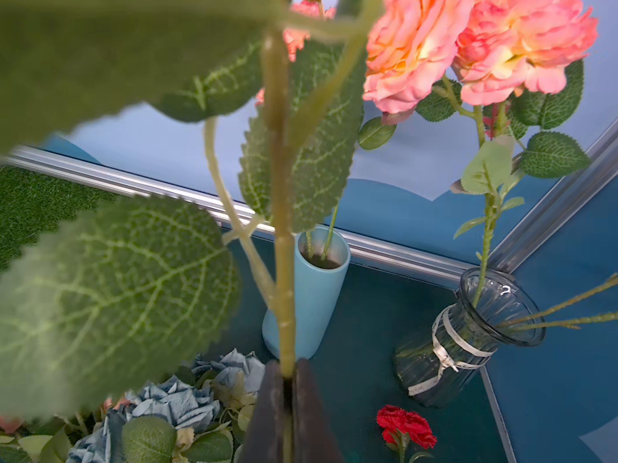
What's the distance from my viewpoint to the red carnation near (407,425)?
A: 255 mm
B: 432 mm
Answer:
B
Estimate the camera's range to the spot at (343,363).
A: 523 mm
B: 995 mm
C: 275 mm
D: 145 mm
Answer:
A
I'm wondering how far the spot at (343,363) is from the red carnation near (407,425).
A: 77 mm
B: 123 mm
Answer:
B
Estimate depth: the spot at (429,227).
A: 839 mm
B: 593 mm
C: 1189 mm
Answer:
B
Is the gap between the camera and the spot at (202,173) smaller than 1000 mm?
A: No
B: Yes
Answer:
B
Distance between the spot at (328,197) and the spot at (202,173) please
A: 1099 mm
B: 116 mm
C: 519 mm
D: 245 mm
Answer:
C
